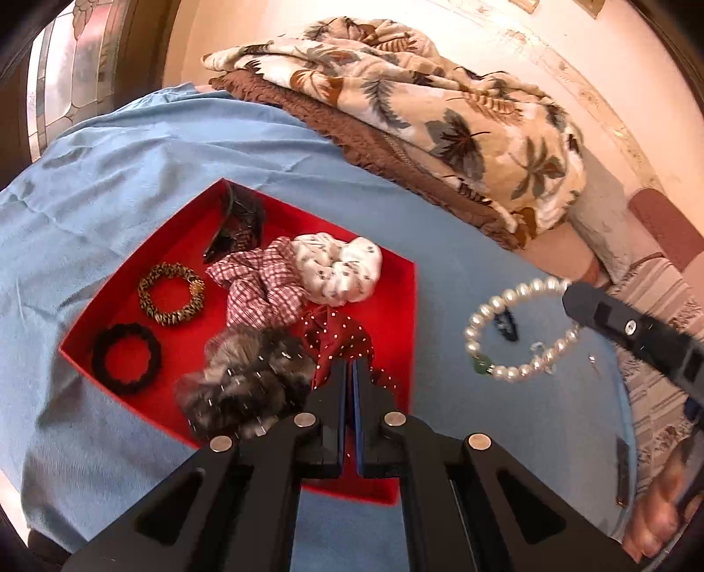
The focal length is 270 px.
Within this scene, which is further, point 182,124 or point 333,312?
point 182,124

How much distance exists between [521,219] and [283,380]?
0.609m

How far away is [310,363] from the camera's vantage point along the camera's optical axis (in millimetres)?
157

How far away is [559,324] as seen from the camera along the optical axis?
43.1cm

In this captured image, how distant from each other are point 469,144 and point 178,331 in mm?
516

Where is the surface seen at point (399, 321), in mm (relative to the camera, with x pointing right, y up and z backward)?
(48, -25, -255)

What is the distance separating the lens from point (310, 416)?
0.253 ft

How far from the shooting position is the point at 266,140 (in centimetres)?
38.5

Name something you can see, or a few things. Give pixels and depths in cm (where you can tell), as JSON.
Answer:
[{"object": "red tray", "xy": [409, 316], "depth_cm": 24.0}, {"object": "dark red dotted scrunchie", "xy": [336, 337], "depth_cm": 13.6}, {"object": "bracelet", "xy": [514, 328]}]

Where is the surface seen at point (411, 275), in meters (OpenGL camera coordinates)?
(0.065, 0.021, -0.278)

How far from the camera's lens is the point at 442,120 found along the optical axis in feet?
1.284

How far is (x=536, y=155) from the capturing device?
0.396 metres

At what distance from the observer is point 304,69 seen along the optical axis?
391 mm

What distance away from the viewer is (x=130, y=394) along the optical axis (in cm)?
12.8

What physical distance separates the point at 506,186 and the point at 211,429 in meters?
0.591

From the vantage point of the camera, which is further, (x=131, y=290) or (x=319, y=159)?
(x=319, y=159)

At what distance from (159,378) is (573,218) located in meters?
0.794

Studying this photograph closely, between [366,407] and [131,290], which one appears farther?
[131,290]
